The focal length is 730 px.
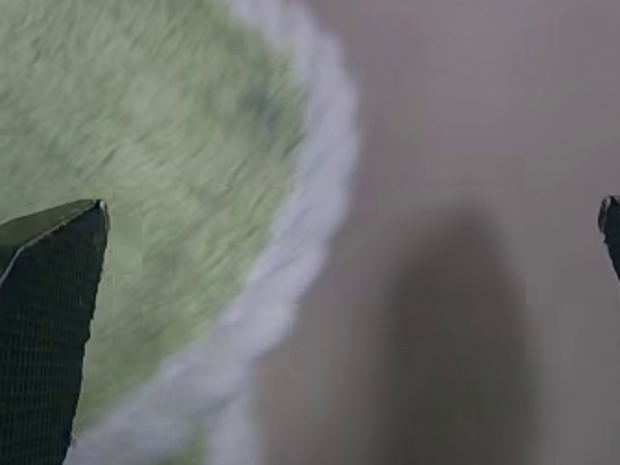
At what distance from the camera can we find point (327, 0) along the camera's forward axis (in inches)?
4.99

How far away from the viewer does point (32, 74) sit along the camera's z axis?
4.27 inches

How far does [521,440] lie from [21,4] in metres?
0.101

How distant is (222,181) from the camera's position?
0.365 ft

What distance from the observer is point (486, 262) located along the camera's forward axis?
0.116 meters

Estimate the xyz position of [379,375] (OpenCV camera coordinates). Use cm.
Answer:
(1.0, 2.1, 11.0)

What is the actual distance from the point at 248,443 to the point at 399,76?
64 mm

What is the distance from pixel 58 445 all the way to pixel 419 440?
51 millimetres

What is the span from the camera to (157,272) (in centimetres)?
10.6

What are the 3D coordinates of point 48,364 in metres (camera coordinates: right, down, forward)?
(-0.029, 0.014, 0.081)

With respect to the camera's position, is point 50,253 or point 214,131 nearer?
point 50,253

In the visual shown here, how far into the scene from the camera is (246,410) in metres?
0.104

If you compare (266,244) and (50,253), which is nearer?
(50,253)

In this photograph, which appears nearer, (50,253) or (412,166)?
(50,253)

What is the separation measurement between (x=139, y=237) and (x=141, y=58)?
2.9 cm

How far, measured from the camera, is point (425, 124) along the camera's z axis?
0.398 ft

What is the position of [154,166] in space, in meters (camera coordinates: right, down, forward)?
(-0.024, -0.010, 0.110)

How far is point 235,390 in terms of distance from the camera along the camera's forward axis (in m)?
0.104

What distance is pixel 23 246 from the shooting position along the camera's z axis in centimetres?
7.4

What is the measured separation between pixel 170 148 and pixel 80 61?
0.066 ft

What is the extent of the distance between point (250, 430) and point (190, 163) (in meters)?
0.040
